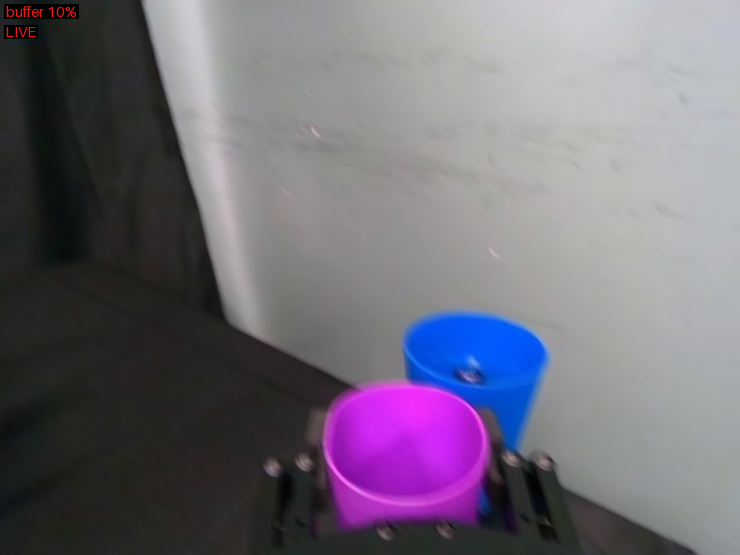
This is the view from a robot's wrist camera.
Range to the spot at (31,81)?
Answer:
The camera is 649 millimeters from the spot at (31,81).
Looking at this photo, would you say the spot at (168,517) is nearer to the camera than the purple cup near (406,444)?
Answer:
no
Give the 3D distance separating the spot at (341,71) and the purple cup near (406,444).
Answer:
I get 619 millimeters.
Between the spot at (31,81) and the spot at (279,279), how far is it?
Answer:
About 511 millimeters apart.
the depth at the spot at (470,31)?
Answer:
Somewhere near 538 millimeters.
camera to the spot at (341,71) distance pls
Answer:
Around 664 millimeters.
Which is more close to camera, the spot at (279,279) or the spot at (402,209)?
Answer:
The spot at (402,209) is nearer.
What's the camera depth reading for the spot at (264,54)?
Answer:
It's roughly 740 millimeters from the lens.
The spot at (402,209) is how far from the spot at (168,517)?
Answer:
It comes to 501 millimeters.
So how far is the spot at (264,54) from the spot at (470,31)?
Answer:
362 millimeters
